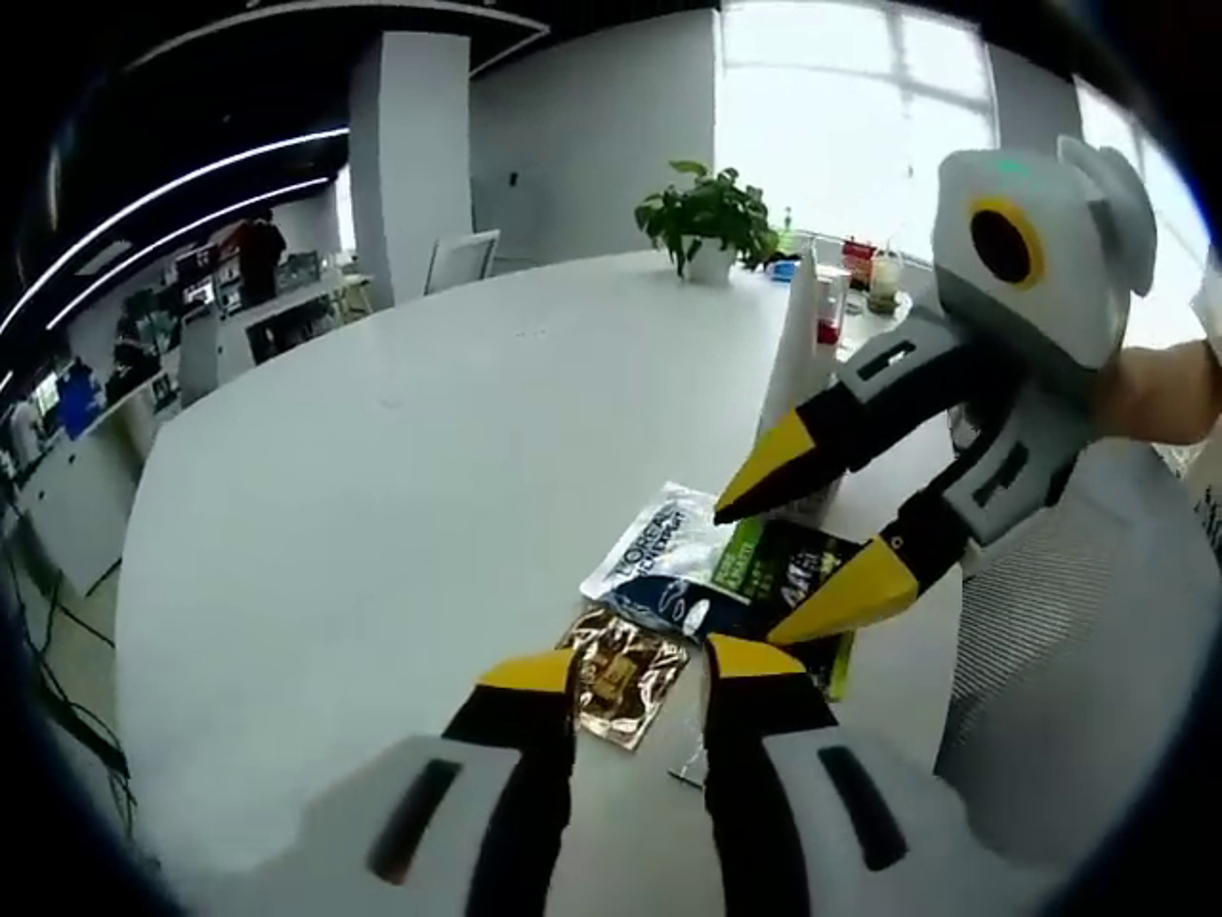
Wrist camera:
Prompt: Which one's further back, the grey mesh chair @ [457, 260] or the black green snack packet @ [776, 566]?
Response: The grey mesh chair is the more distant one.

